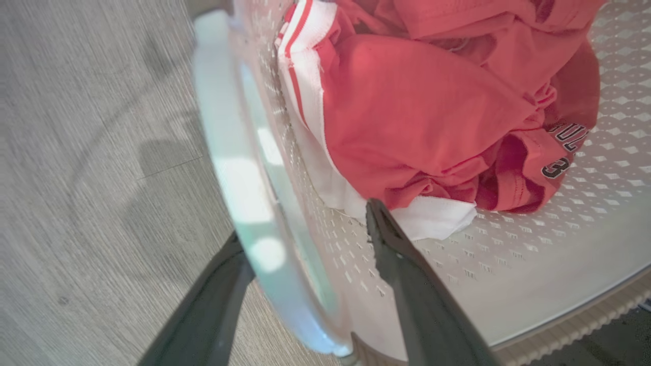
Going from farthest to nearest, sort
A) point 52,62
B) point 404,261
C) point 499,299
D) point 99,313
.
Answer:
point 99,313
point 52,62
point 499,299
point 404,261

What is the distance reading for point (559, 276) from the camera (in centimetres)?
15.2

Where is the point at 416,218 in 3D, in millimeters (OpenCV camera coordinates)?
(71, 33, 191)

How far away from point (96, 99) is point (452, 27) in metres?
0.263

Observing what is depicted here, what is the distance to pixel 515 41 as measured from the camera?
15.2 centimetres

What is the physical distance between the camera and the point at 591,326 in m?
0.124

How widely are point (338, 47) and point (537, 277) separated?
0.195 meters

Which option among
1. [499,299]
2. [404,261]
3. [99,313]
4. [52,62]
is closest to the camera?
[404,261]

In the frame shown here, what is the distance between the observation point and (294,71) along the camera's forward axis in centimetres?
14.2

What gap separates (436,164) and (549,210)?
11.1cm

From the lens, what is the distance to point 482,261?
0.178 m

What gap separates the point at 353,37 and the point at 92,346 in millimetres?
384

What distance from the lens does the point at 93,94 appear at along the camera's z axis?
18.9 centimetres

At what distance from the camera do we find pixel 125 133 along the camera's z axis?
0.201m

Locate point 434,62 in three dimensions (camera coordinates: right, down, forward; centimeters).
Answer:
(6.7, -6.9, 15.0)

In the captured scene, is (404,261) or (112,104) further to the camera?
(112,104)

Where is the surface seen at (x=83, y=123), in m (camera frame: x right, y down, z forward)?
(-0.195, -0.042, 0.193)

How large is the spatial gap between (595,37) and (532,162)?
0.107m

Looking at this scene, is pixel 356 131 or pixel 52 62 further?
pixel 52 62

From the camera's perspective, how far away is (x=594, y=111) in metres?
0.191

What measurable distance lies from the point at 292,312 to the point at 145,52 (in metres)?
0.219

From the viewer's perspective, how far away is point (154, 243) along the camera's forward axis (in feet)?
0.754
